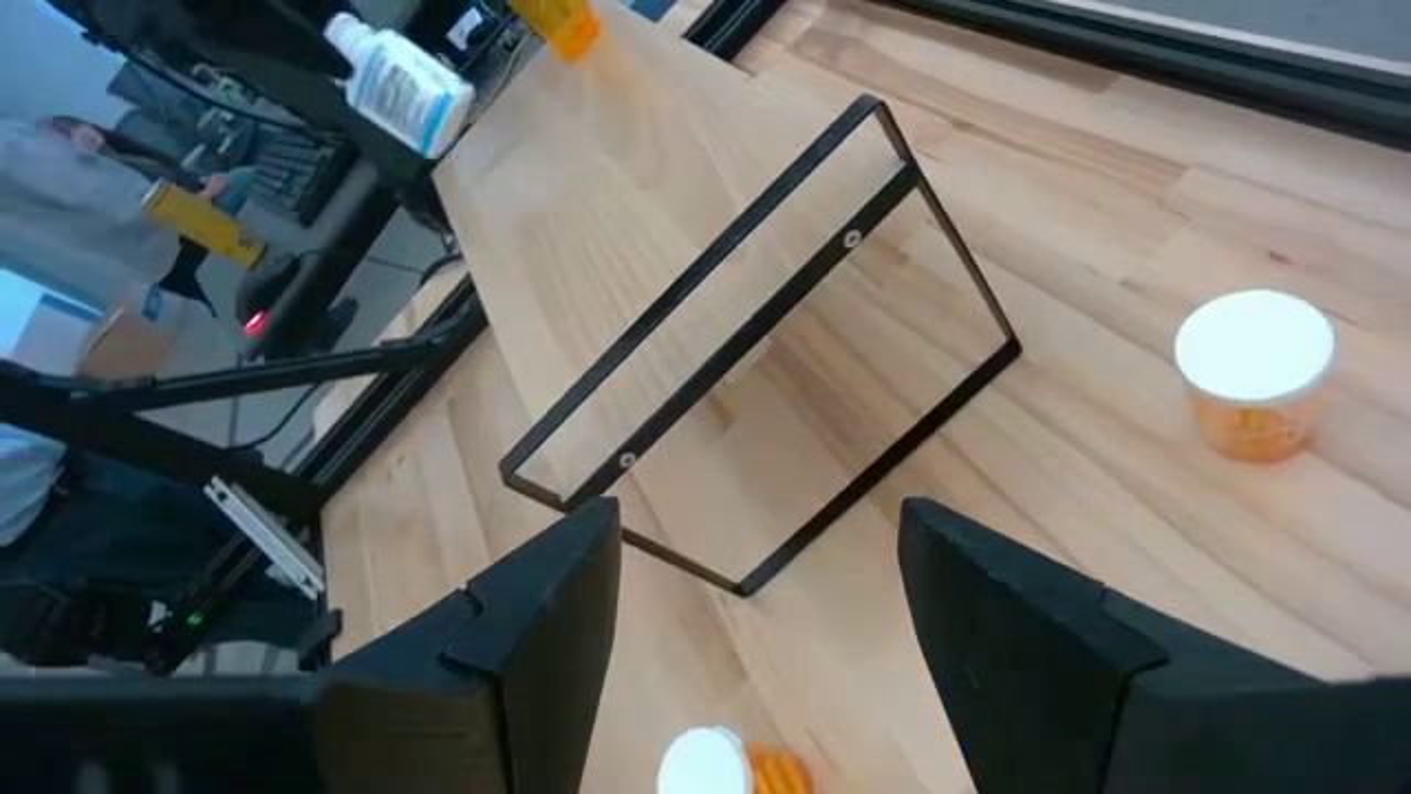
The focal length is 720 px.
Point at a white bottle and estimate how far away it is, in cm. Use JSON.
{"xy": [404, 89], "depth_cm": 44.0}
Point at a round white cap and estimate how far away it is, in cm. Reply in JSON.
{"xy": [1257, 340], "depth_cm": 25.2}
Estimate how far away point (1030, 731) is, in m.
0.072
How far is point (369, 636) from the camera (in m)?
0.609
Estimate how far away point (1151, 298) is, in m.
0.346
